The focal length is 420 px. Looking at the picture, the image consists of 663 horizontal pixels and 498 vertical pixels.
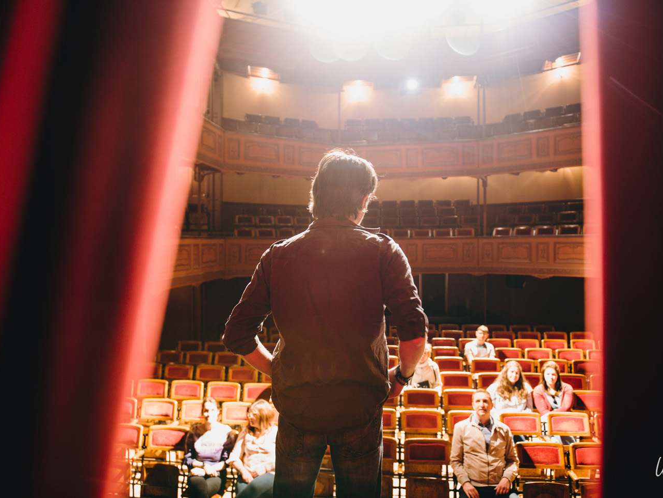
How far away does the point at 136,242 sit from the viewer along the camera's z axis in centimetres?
110

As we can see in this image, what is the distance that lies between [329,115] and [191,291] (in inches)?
286

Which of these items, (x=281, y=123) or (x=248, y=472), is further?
(x=281, y=123)

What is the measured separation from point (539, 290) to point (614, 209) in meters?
11.9

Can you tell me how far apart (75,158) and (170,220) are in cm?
658

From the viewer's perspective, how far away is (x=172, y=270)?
7.03 metres

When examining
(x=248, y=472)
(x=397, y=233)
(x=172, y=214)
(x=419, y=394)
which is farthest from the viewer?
(x=397, y=233)

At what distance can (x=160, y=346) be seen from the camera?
10410 mm

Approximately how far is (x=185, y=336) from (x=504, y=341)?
7.56 meters

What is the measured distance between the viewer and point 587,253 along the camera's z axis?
8.65 meters

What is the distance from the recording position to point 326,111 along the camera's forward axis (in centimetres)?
1387

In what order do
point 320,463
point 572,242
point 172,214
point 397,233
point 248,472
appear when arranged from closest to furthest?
point 320,463 → point 248,472 → point 172,214 → point 572,242 → point 397,233

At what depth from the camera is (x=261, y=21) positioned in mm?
12397

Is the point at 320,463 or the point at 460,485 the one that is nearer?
the point at 320,463

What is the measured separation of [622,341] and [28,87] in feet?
5.11

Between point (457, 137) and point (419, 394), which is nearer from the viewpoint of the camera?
point (419, 394)

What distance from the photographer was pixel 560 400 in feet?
14.1

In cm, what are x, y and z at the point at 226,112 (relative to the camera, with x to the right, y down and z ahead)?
(-313, -406, 1260)

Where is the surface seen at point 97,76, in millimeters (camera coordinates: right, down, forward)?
(-553, -408, 995)

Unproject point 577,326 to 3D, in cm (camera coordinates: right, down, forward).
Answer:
(669, 211, 1155)

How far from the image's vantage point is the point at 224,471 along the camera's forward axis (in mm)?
3319

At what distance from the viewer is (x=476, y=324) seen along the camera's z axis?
11.5 meters

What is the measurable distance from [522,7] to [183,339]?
1264cm
